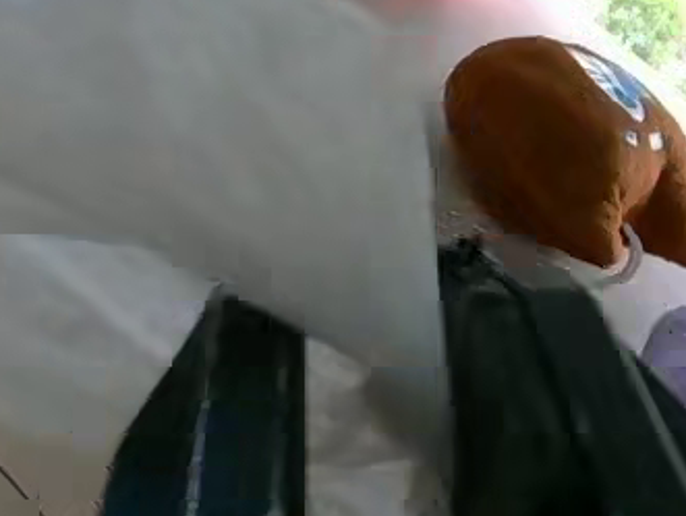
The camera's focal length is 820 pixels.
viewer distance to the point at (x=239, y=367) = 3 in.
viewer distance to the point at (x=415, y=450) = 3 in.
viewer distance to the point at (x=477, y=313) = 3 in.
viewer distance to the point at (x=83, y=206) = 3 in.
